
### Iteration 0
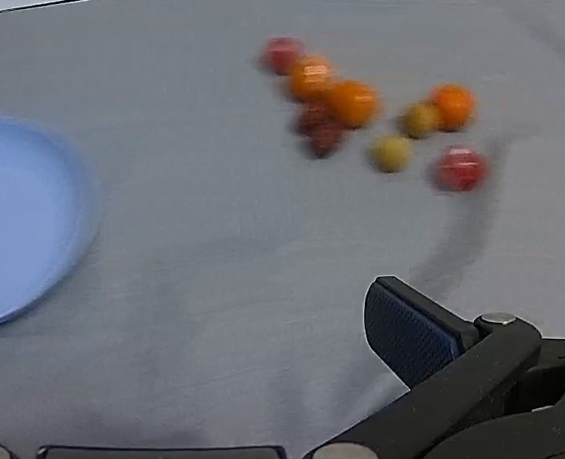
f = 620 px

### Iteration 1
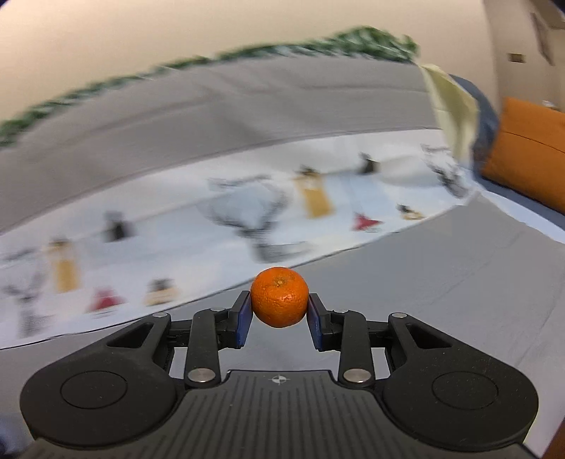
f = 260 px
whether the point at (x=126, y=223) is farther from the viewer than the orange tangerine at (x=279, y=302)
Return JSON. {"result": true}
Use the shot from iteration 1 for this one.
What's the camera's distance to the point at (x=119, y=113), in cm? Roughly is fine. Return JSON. {"result_cm": 46}
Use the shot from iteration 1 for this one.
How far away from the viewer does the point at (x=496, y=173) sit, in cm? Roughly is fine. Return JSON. {"result_cm": 74}
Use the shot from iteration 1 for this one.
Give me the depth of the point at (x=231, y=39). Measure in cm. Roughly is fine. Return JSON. {"result_cm": 58}
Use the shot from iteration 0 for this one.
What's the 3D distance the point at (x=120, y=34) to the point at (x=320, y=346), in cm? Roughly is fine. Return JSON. {"result_cm": 36}
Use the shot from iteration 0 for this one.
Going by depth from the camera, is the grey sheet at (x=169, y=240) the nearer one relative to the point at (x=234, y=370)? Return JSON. {"result": false}
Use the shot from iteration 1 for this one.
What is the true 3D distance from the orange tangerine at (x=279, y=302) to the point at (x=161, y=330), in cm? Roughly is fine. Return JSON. {"result_cm": 6}
